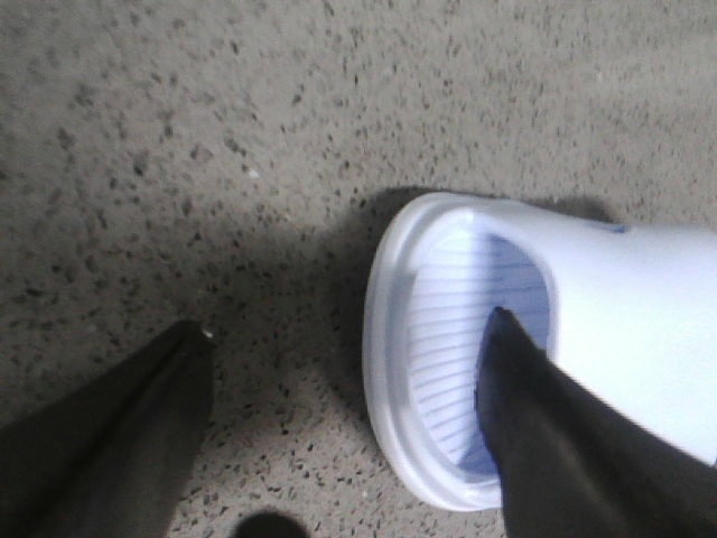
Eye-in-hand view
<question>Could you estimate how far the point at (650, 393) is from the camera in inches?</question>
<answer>Approx. 6.7in</answer>
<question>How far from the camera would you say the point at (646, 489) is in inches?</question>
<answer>Approx. 2.6in</answer>
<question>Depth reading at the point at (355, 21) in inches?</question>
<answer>Approx. 6.4in</answer>
